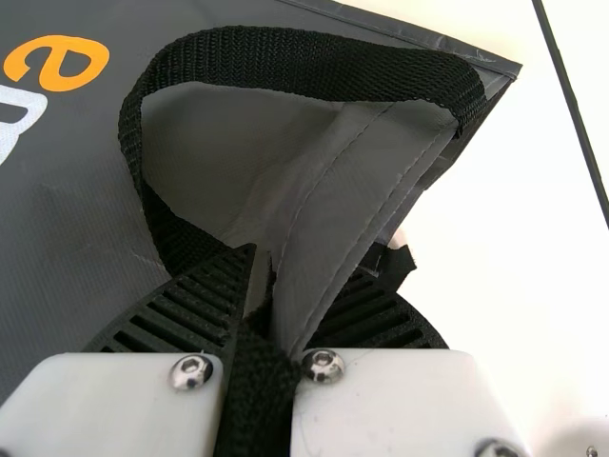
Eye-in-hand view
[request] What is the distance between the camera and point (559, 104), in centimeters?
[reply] 40 cm, roughly.
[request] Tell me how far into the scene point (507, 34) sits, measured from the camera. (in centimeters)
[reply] The depth is 43 cm.
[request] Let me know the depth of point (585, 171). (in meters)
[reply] The depth is 0.37 m.
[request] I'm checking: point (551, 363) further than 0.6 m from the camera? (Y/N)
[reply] N
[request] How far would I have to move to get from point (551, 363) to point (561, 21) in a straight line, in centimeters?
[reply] Best guess: 42 cm.
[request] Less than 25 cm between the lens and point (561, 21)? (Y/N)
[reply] N
